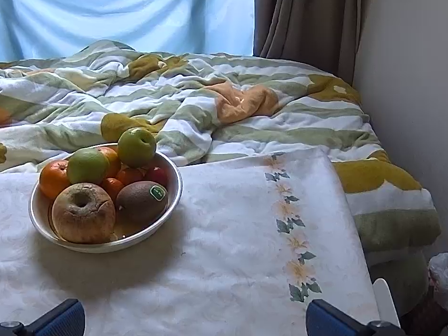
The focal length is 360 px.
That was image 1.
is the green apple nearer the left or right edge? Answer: left
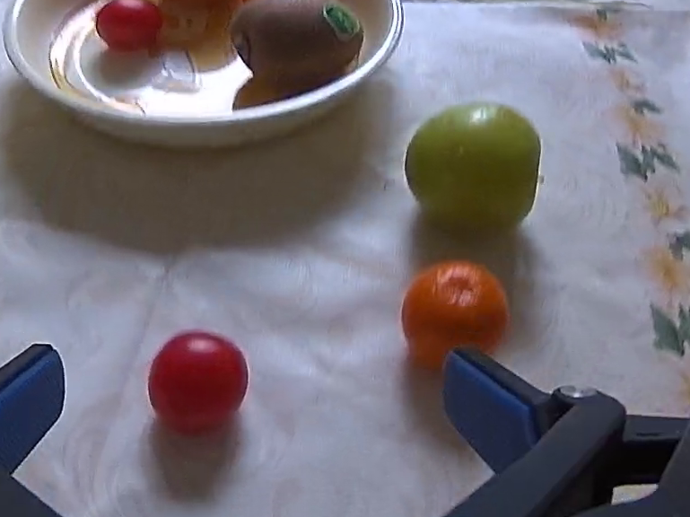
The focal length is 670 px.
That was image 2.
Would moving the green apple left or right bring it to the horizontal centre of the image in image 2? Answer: left
